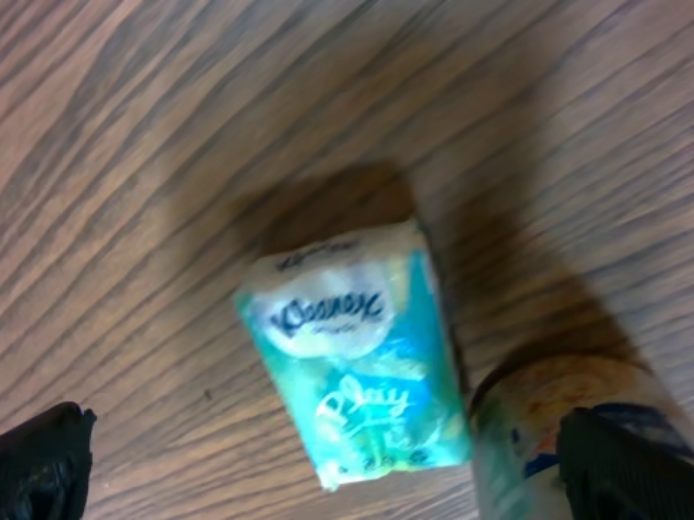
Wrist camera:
Judging by eye, the spot at pixel (459, 278) is 5.7 inches from the camera.
Judging by eye, the spot at pixel (378, 275) is 4.7 inches from the camera.
Judging by eye, the spot at pixel (52, 270) is 6.2 inches from the camera.
